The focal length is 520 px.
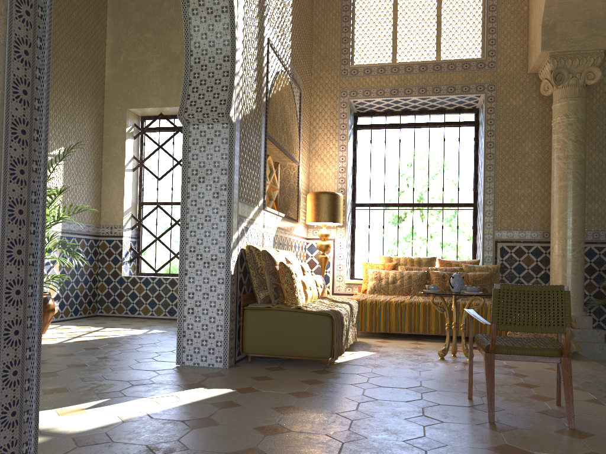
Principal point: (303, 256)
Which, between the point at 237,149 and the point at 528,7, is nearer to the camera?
the point at 237,149

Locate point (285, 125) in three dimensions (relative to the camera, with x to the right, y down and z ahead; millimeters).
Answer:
(-310, -2335, 9316)

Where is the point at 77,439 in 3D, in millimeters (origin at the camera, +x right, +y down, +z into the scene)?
(-1652, 1346, 3844)

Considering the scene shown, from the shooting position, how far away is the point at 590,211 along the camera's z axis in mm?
10364

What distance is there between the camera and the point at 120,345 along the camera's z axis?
8.23 meters

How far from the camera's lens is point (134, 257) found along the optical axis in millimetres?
12756

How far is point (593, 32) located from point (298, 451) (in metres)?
9.45

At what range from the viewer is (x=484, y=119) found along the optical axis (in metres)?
10.8

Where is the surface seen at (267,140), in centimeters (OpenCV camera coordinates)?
(-56, -180, 814)

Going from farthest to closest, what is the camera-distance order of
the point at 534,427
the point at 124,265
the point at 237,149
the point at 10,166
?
the point at 124,265 > the point at 237,149 > the point at 534,427 > the point at 10,166

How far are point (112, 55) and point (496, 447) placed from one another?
12.3 metres

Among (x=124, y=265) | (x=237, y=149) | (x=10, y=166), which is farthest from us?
(x=124, y=265)

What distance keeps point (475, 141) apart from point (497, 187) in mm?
1554

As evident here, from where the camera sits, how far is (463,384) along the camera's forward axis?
6018 mm

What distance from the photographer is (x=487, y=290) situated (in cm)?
999

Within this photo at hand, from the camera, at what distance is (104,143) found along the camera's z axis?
41.3 ft

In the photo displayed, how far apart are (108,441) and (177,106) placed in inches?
387

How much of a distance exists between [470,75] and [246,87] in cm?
586

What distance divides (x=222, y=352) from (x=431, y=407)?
109 inches

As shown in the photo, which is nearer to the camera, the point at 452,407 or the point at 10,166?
the point at 10,166

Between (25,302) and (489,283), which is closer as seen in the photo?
(25,302)

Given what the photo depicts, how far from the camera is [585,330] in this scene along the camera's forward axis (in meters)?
9.29

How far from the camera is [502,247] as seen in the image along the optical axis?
1069cm
